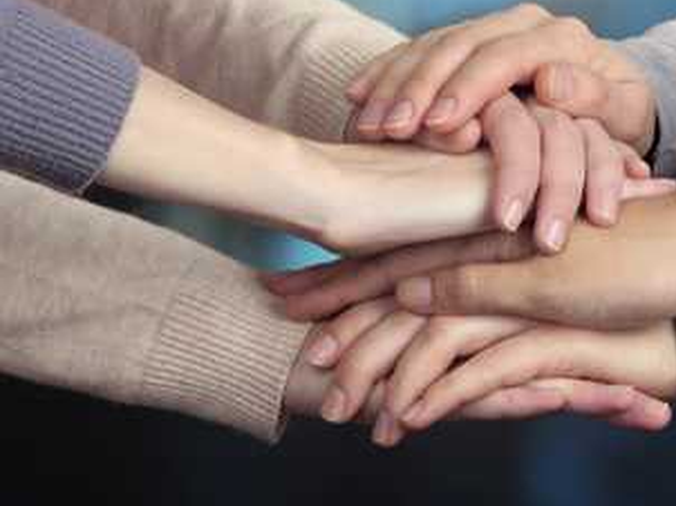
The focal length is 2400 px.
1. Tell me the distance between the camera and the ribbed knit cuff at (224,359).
About 99.0 cm.
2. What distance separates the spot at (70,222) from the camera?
About 100.3 cm.
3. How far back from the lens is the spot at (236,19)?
About 107.3 cm.
